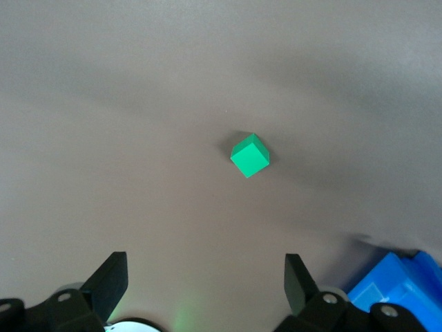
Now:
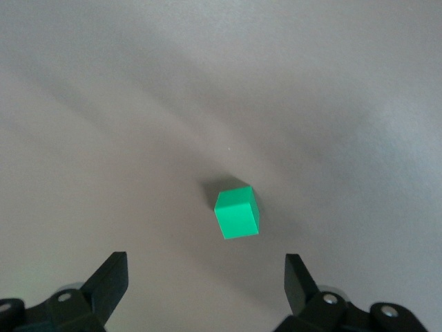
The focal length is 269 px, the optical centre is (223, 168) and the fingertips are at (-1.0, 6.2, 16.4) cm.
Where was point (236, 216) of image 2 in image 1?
[248, 157]
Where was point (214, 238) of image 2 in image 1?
[240, 181]
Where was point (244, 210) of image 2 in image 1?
[252, 149]
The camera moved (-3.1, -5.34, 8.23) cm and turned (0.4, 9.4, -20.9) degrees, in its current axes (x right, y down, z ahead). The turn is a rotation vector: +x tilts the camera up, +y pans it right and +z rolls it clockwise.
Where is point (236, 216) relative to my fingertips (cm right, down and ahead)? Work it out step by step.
Match in image 1: (248, 157)
Lens distortion: small
Without the rotation = (248, 157) rotated by (-0.4, -9.4, 20.9) degrees = (207, 161)
Disparity in y = 161 - 216 = -55 px
Pixels from centre = 161 - 168 = -7 px
Depth = (focal length * move down - pixels from centre * move ahead) / disparity = (269 * (-5.34) - (-7) * 8.23) / (-55) = (-1436.46 - (-57.61)) / (-55) = -1378.85 / (-55) = 25.1 cm
Right of the camera = (x - centre x) * depth / focal length = (236 - 223) * 25.1 / 269 = 1.2 cm
Down from the camera = (y - centre y) * depth / focal length = (216 - 168) * 25.1 / 269 = 4.5 cm
Offset = (right, down, depth) - fingertips = (1.2, 4.5, 25.1) - (-1.0, 6.2, 16.4) = (2.2, -1.7, 8.7) cm
Would the fingertips close on that exact spot? no
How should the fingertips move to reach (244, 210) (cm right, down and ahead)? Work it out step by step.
Match in image 1: (252, 149)
Lens distortion: small
Without the rotation = (252, 149) rotated by (-0.4, -9.4, 20.9) degrees = (213, 155)
Disparity in y = 155 - 210 = -55 px
Pixels from centre = 155 - 168 = -13 px
Depth = (focal length * move down - pixels from centre * move ahead) / disparity = (269 * (-5.34) - (-13) * 8.23) / (-55) = (-1436.46 - (-106.99)) / (-55) = -1329.47 / (-55) = 24.2 cm
Right of the camera = (x - centre x) * depth / focal length = (244 - 223) * 24.2 / 269 = 1.9 cm
Down from the camera = (y - centre y) * depth / focal length = (210 - 168) * 24.2 / 269 = 3.8 cm
Offset = (right, down, depth) - fingertips = (1.9, 3.8, 24.2) - (-1.0, 6.2, 16.4) = (2.9, -2.4, 7.8) cm
Would the fingertips close on that exact spot? no
